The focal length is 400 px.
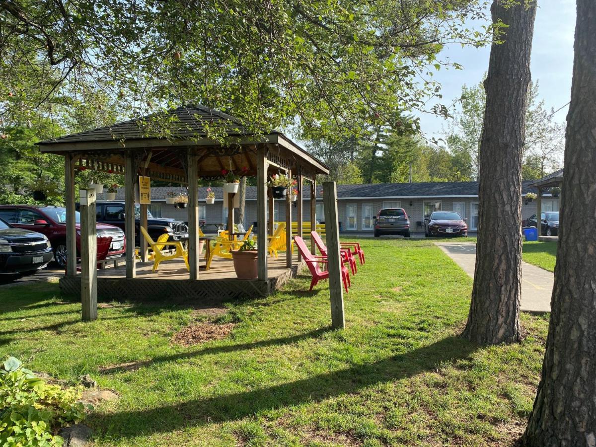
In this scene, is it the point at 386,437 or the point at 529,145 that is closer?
the point at 386,437

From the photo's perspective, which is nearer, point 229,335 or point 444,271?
point 229,335

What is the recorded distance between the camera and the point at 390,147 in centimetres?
4150

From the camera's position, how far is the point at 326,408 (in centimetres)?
316

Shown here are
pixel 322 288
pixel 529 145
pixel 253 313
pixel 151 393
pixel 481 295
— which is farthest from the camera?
pixel 529 145

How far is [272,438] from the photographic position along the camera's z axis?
9.09 ft

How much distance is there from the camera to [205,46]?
4.05m

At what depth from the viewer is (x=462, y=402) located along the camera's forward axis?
323cm

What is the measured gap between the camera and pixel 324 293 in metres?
7.35

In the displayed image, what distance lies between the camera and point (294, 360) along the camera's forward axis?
13.7 ft

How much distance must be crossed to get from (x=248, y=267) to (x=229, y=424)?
435 centimetres

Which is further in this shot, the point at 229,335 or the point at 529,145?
the point at 529,145

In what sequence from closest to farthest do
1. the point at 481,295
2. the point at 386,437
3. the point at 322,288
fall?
the point at 386,437 → the point at 481,295 → the point at 322,288

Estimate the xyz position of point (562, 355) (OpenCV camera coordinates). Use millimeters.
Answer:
(1598, 795, 2416)

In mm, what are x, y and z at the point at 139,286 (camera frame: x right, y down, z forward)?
(-2945, 1175, 7438)

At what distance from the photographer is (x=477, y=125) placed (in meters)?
37.5

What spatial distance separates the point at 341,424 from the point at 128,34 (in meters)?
4.24

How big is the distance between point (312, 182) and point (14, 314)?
26.0 feet

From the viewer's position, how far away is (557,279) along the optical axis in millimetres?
2492

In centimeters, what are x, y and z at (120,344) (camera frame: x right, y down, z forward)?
(-212, 144, 479)

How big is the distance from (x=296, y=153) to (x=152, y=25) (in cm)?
423

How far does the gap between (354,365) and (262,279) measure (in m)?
3.32

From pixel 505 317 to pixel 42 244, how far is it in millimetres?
9428
